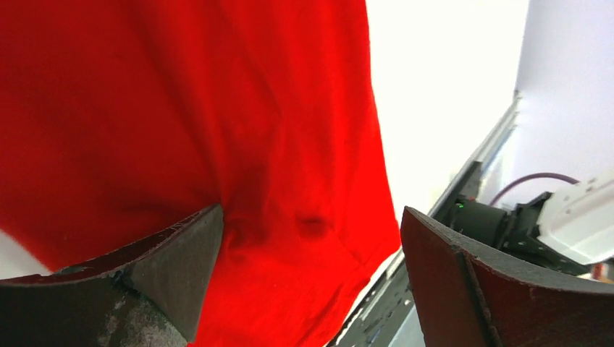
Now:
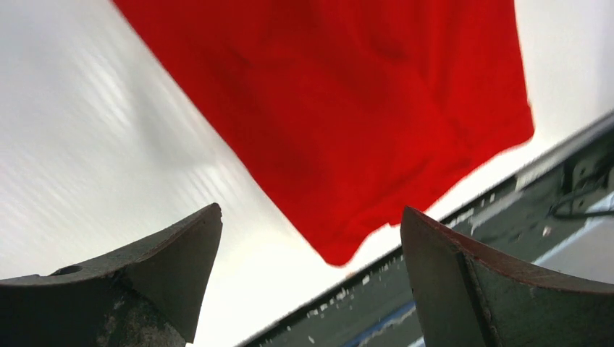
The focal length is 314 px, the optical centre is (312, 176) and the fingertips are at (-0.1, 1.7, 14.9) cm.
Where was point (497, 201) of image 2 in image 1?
[376, 293]
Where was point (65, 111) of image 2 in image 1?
out of view
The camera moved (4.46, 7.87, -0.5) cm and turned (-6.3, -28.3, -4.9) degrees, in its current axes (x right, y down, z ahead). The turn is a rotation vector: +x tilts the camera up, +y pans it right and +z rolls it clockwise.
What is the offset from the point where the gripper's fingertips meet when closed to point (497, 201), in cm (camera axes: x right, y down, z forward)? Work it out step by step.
Same point in image 1: (376, 293)
Lens distortion: small
Corrected for the turn = (376, 293) rotated by (6.3, 28.3, 4.9) degrees = (553, 293)
Parallax in y = 293 - 201 = 92 px
Pixels from centre = 293 - 176 = 117 px
Depth = (focal length * move down - pixels from centre * move ahead) / parallax = (314 * 7.87 - 117 * (-0.5)) / 92 = (2471.18 - (-58.5)) / 92 = 2529.68 / 92 = 27.5 cm
Right of the camera: about 16.4 cm
Down from the camera: about 2.2 cm
From the fingertips = (right, down, depth) - fingertips = (16.4, 2.2, 27.5) - (-0.1, 1.7, 14.9) = (16.5, 0.5, 12.6) cm
Between the fingers? no
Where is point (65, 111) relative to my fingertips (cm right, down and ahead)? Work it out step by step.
Same point in image 1: out of view, so can't triangulate
Depth: about 14.2 cm
Right of the camera: about -11.4 cm
Down from the camera: about -3.0 cm
From the fingertips = (right, down, depth) - fingertips = (-11.4, -3.0, 14.2) - (-0.1, 1.7, 14.9) = (-11.3, -4.7, -0.7) cm
Between the fingers? no
